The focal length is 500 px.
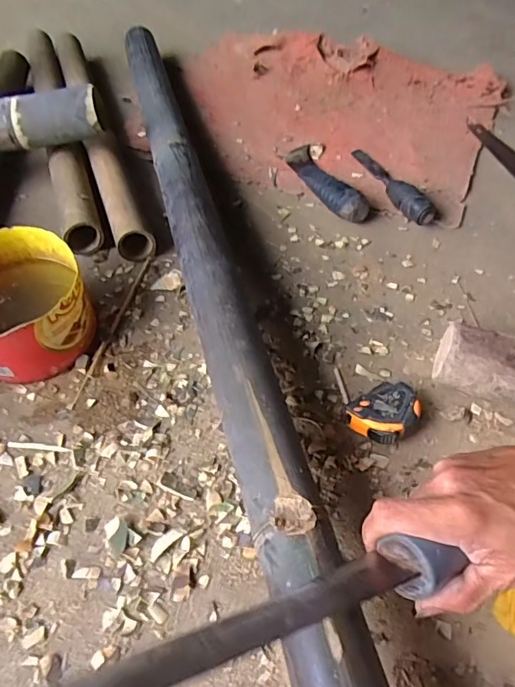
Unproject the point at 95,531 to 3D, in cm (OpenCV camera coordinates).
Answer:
(-15.1, 17.5, 46.7)

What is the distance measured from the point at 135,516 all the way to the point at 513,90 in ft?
3.068

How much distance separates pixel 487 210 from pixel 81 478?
0.637 m

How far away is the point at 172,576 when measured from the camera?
0.445 metres

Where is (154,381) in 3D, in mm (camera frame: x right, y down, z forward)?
(-116, 43, 566)

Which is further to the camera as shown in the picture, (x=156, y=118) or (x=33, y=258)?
(x=156, y=118)

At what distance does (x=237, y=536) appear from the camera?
0.459 meters

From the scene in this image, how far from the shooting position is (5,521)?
470mm

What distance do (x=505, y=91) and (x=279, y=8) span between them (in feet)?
2.103

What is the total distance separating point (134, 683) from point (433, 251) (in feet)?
2.004

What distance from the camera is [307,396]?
55.4 centimetres

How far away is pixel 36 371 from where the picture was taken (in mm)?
552

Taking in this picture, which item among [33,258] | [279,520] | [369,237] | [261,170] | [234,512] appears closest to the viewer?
[279,520]

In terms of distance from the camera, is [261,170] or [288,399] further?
[261,170]

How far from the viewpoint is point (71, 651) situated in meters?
0.411

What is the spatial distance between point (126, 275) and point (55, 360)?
0.162 metres

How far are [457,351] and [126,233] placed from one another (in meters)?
0.420

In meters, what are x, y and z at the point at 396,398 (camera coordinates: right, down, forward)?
(0.142, 0.056, 0.512)

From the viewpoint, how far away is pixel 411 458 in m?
0.509

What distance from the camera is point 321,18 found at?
1.181 m

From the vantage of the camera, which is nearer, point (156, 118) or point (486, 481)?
point (486, 481)

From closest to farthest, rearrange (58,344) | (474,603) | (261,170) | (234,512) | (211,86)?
(474,603) < (234,512) < (58,344) < (261,170) < (211,86)

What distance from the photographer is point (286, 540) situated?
1.223 feet
